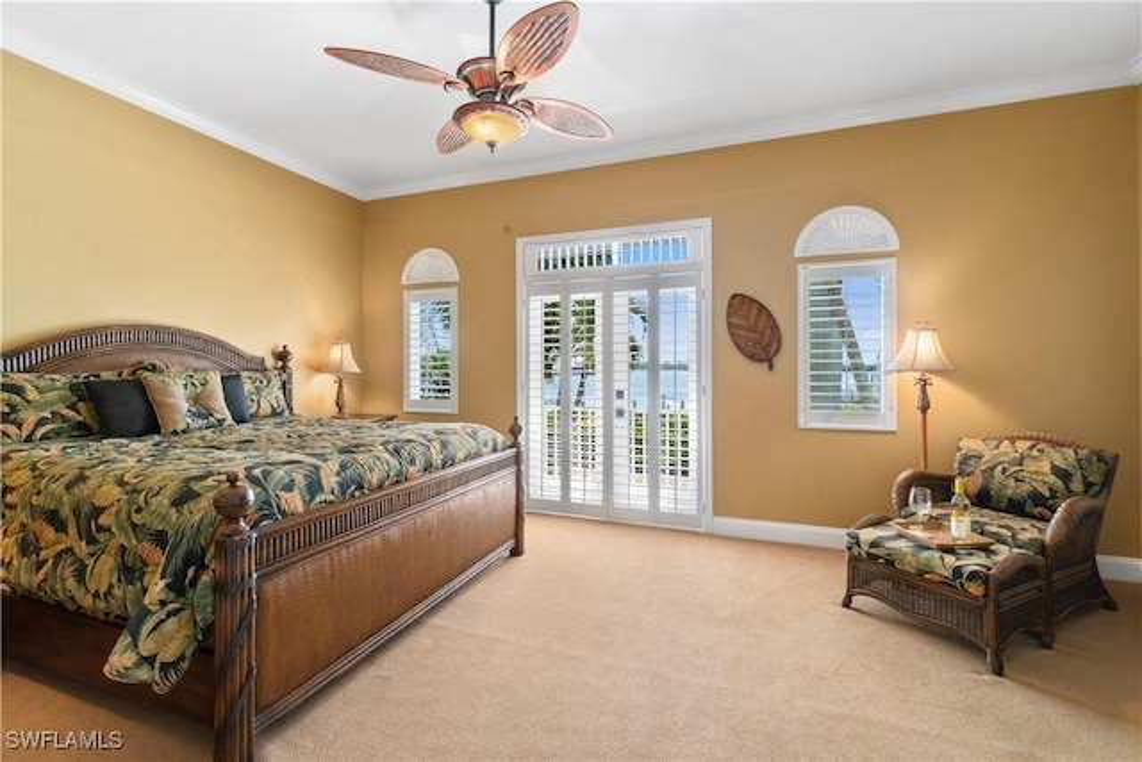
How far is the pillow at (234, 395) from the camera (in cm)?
376.2
